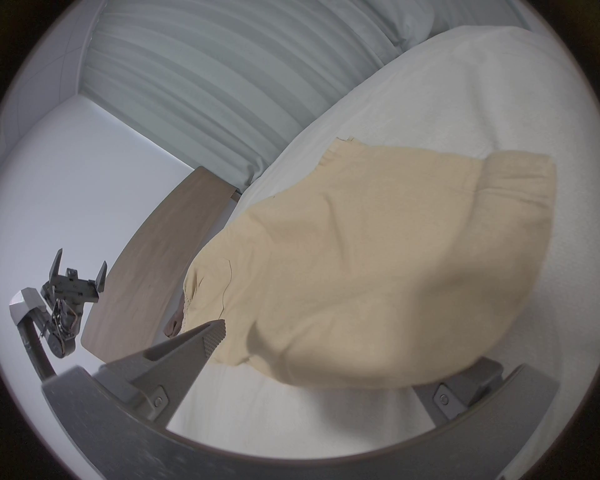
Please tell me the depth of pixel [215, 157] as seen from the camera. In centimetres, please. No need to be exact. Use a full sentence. The distance between the lens and pixel [215, 157] is 110 cm.
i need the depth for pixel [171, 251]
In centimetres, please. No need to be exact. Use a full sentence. From the viewpoint of this photo, pixel [171, 251] is 83 cm away.
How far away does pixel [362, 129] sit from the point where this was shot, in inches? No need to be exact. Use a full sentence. The z-distance from the camera to pixel [362, 129] is 9 in.
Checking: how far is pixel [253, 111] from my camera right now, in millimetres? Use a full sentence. Pixel [253, 111] lies at roughly 829 mm from the camera.
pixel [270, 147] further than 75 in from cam no
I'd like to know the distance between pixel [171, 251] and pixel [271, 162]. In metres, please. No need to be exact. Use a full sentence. As the crow flies, pixel [171, 251] to pixel [271, 162] is 0.91 m.
